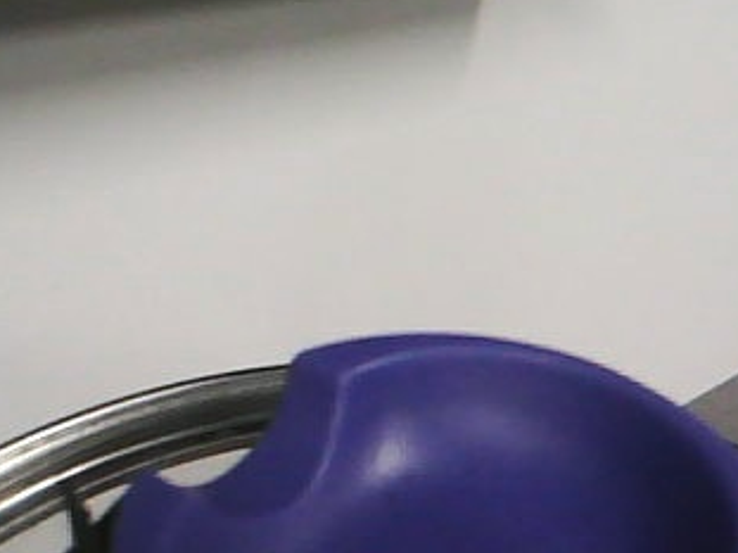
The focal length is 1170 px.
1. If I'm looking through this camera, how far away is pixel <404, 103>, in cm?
47.6 centimetres from the camera.
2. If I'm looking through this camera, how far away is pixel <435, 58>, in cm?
48.0 centimetres from the camera.
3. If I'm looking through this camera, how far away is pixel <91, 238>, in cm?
40.8 centimetres from the camera.
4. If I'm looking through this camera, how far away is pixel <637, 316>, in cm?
61.9 centimetres from the camera.
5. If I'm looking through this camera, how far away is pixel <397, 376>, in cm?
12.2 centimetres from the camera.
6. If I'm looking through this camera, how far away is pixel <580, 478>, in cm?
11.7 centimetres from the camera.
